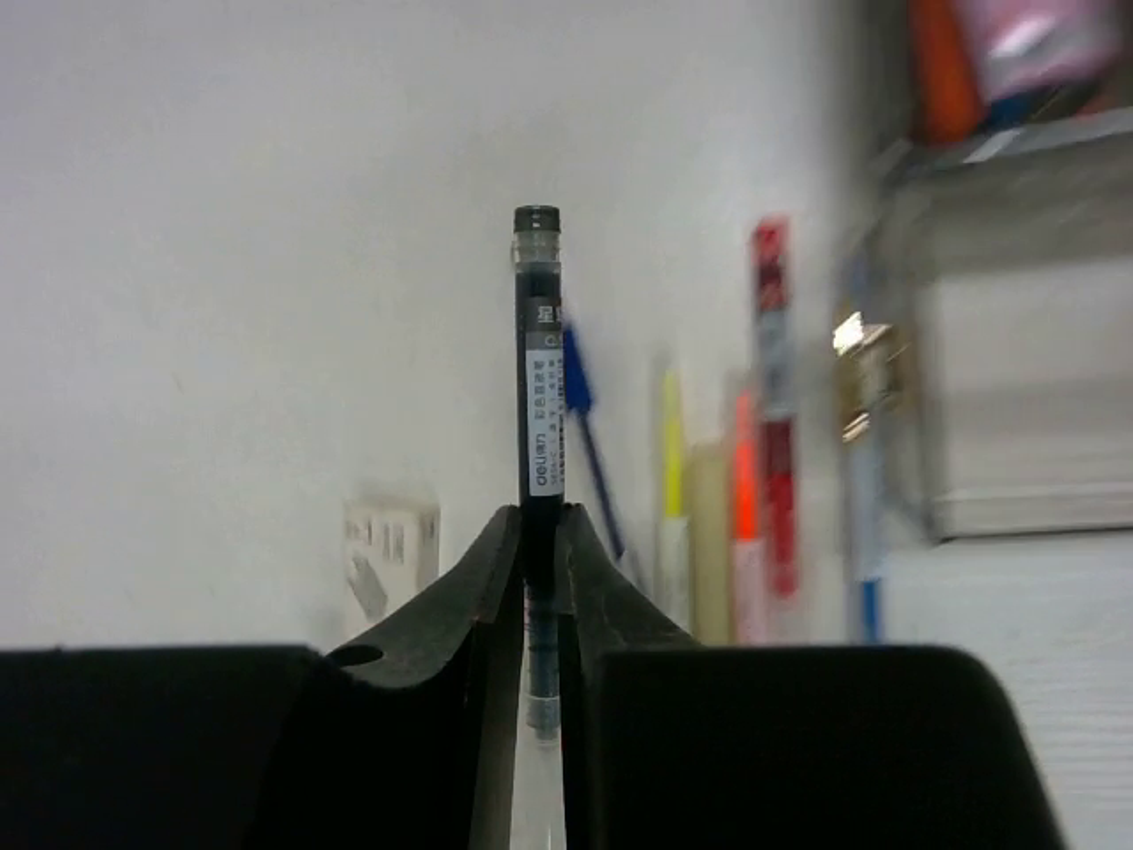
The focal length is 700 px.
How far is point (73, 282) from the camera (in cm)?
28.4
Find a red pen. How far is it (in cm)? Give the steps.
Pixel: (769, 243)
Edges: (768, 218), (784, 597)
Span in pixels = √((784 − 768)² + (597 − 218)²) = 379 px
Actual span ≈ 11.4 cm
Distance from the camera = focal length × actual span / span in pixels = 700 × 11.4 / 379 = 21.1 cm
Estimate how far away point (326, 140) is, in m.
0.249
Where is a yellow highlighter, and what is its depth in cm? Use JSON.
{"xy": [675, 447], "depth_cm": 21.8}
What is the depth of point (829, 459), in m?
0.208
